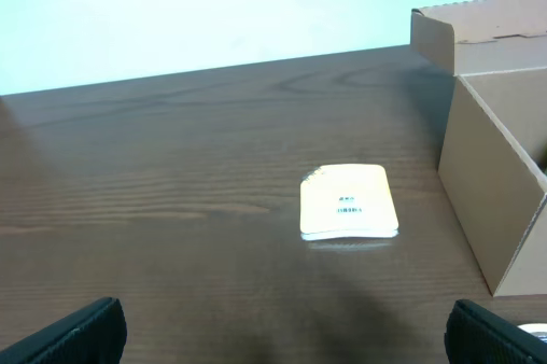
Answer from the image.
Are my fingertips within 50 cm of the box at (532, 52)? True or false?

True

